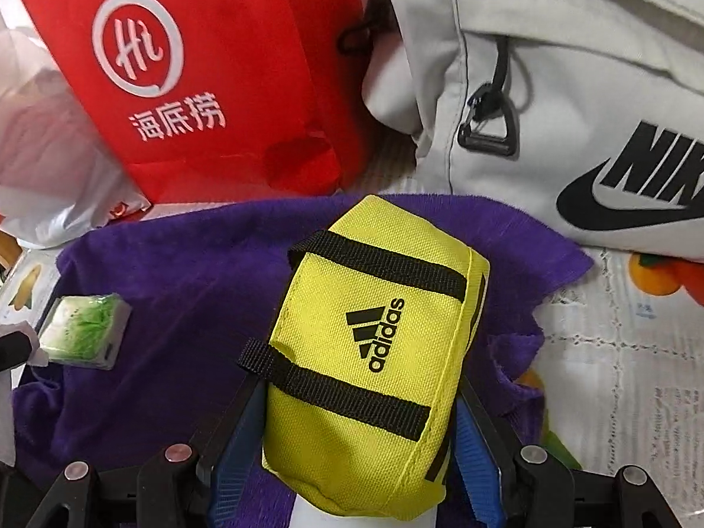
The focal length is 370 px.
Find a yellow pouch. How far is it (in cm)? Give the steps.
Location: (360, 363)
Edges: (269, 338), (459, 376)
Span in the image = sqrt((459 - 269)^2 + (376 - 338)^2) = 194 px
Physical span: about 6.3 cm
Distance = focal length * physical span / span in the image = 370 * 6.3 / 194 = 12.0 cm
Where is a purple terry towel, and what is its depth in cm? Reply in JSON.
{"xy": [202, 280], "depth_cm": 23.9}
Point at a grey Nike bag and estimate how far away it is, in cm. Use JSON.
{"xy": [547, 86], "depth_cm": 13.8}
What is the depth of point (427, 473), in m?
0.097
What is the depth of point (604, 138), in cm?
13.8
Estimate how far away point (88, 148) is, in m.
0.270
